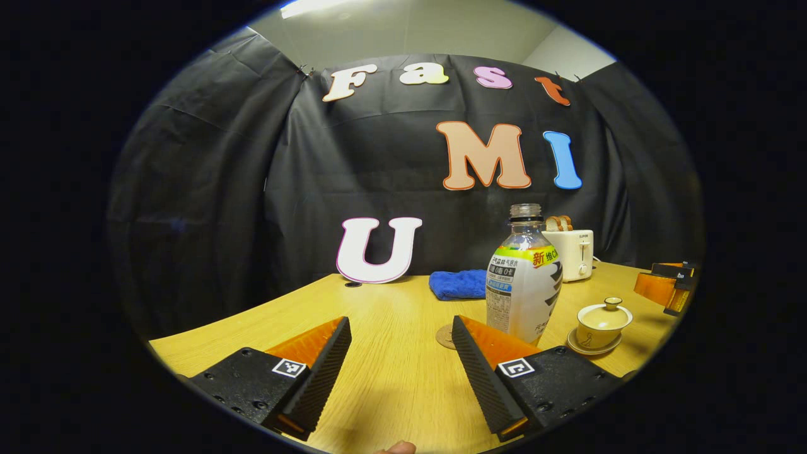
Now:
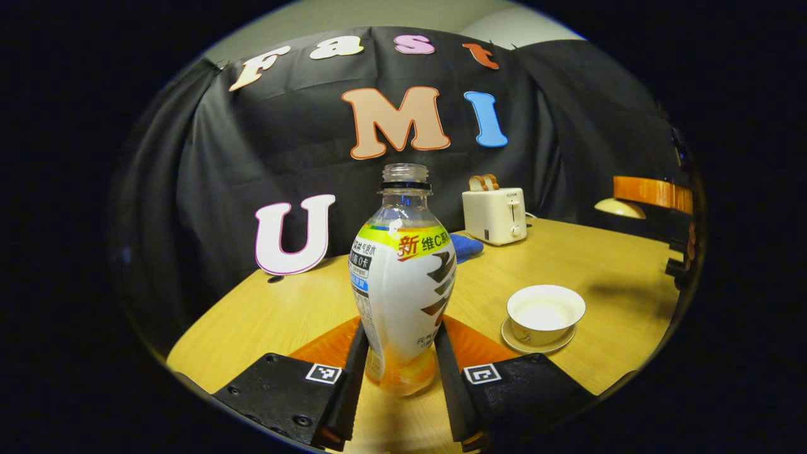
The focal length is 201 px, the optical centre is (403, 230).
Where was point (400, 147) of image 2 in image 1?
[487, 183]
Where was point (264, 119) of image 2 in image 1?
[361, 137]
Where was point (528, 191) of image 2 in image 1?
[597, 234]
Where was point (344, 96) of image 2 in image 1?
[438, 126]
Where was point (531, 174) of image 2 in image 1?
[601, 218]
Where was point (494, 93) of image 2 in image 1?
[569, 132]
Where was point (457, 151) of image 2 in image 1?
[537, 191]
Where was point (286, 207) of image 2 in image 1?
[374, 222]
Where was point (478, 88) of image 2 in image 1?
[555, 127]
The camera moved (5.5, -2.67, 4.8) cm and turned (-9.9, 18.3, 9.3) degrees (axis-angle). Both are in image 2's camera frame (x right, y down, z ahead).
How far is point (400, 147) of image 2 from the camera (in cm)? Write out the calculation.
Match in image 1: (487, 183)
Lens distortion: too large to triangulate
Depth: about 63.2 cm
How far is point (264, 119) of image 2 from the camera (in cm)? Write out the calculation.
Match in image 1: (361, 137)
Lens distortion: too large to triangulate
Depth: about 48.2 cm
